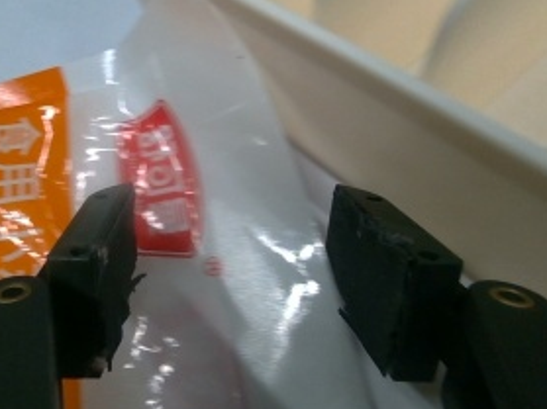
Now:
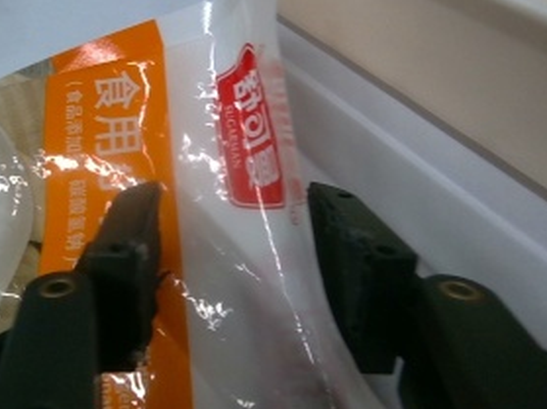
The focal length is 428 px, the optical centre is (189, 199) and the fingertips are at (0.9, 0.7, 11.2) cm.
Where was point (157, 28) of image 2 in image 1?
[62, 75]
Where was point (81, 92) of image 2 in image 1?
out of view
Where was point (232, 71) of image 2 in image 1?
[138, 121]
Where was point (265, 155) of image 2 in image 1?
[171, 205]
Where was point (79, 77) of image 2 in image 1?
out of view
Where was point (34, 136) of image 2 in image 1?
out of view
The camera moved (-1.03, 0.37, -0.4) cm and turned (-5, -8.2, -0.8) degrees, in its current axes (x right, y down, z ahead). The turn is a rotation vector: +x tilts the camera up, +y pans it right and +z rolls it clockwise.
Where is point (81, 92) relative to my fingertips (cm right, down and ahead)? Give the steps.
In image 1: out of view, so can't triangulate
Depth ≈ 12.7 cm
Right of the camera = (x - centre x) × depth / focal length = (81 - 189) × 12.7 / 428 = -3.2 cm
Down from the camera = (y - centre y) × depth / focal length = (92 - 199) × 12.7 / 428 = -3.2 cm
From the fingertips = (right, down, depth) - fingertips = (-3.2, -3.2, 12.7) - (0.9, 0.7, 11.2) = (-4.1, -3.9, 1.5) cm
Would closing now pinch that exact spot? no
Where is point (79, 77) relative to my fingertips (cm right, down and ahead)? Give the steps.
In image 1: out of view, so can't triangulate
Depth ≈ 12.9 cm
Right of the camera = (x - centre x) × depth / focal length = (79 - 189) × 12.9 / 428 = -3.3 cm
Down from the camera = (y - centre y) × depth / focal length = (77 - 199) × 12.9 / 428 = -3.7 cm
From the fingertips = (right, down, depth) - fingertips = (-3.3, -3.7, 12.9) - (0.9, 0.7, 11.2) = (-4.2, -4.4, 1.7) cm
Would closing now pinch that exact spot? no
